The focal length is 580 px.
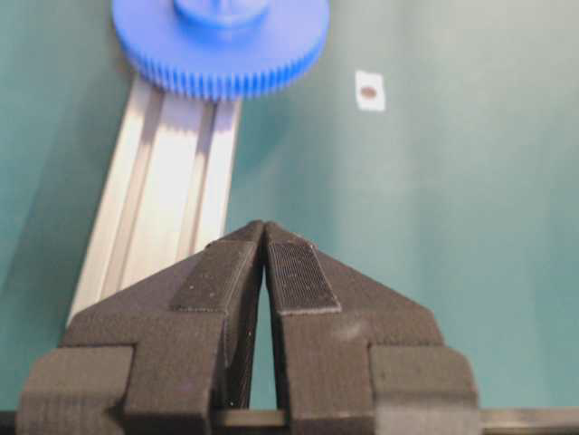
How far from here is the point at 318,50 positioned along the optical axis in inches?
13.59

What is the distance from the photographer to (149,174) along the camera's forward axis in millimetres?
318

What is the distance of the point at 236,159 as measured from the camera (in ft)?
1.17

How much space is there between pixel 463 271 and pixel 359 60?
0.17m

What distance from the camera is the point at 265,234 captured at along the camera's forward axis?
149mm

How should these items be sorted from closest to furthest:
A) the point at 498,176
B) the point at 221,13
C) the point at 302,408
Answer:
the point at 302,408 < the point at 221,13 < the point at 498,176

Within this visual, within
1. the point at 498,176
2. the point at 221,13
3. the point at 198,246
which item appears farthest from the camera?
the point at 498,176

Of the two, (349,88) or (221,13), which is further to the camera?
(349,88)

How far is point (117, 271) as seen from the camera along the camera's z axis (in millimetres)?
290

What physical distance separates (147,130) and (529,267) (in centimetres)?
23.6

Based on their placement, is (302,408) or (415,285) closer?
(302,408)

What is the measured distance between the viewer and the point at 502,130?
15.31 inches

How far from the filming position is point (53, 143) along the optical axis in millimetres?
352

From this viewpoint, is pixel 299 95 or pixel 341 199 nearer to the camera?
pixel 341 199

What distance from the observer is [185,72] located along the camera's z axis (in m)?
0.32

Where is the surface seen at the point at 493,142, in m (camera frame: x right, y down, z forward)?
(0.143, -0.047, 0.382)

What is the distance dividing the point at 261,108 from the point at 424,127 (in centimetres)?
10.9

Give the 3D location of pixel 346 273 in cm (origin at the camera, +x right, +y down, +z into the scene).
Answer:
(1.4, 1.2, 11.5)

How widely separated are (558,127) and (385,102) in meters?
0.12

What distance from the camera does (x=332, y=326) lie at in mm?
91

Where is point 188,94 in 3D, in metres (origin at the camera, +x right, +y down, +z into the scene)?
(-0.052, -0.068, 0.331)

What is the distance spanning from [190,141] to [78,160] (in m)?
0.07

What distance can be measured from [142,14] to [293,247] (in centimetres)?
25.9
